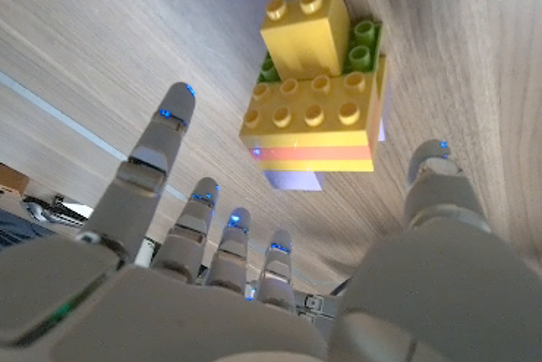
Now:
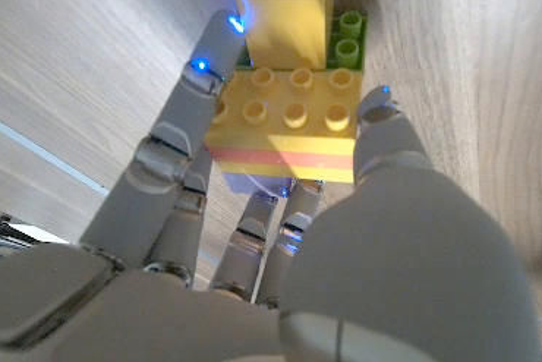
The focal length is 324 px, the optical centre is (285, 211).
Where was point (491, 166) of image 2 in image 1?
[515, 152]
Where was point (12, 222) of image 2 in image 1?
[65, 201]
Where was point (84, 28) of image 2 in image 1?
[135, 30]
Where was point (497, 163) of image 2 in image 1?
[520, 149]
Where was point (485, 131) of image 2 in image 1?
[507, 118]
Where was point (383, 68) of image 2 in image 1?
[405, 60]
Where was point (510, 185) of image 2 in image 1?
[535, 170]
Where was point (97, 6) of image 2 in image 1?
[147, 11]
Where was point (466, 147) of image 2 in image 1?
[489, 133]
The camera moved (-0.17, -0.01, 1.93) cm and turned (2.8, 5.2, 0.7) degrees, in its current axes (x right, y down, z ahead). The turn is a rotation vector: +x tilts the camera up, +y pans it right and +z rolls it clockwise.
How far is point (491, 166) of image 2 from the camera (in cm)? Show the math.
Same point in image 1: (515, 152)
Lens distortion: small
Corrected for the turn = (515, 152) rotated by (-2.8, -5.2, -0.7) degrees = (471, 169)
Parallax in x = 471 − 491 = -20 px
Pixels from centre = 471 − 285 = 186 px
Depth = (focal length × move right − pixels from centre × move ahead) ÷ parallax = (324 × (-0.17) − 186 × 1.93) ÷ (-20) = (-55.08 − 358.98) ÷ (-20) = -414.06 ÷ (-20) = 20.7 cm
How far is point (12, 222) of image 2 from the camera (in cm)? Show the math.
Same point in image 1: (65, 201)
Lens distortion: small
Corrected for the turn = (65, 201) rotated by (-2.8, -5.2, -0.7) degrees = (19, 220)
Parallax in x = 19 − 12 = 7 px, too small to triangulate
Depth ≈ 62.7 cm
